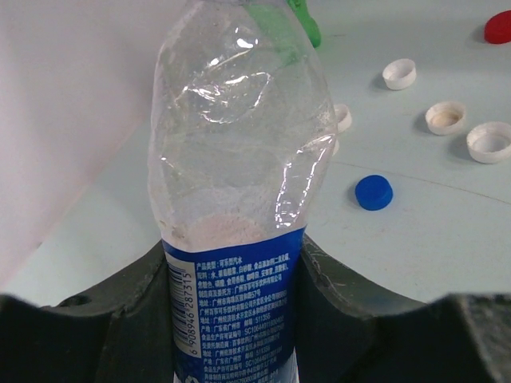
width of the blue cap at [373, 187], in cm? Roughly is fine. 3 centimeters
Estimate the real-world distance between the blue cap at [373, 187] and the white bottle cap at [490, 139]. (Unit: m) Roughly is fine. 0.09 meters
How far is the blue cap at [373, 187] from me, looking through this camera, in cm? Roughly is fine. 30 centimeters
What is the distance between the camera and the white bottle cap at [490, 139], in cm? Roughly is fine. 27 centimeters
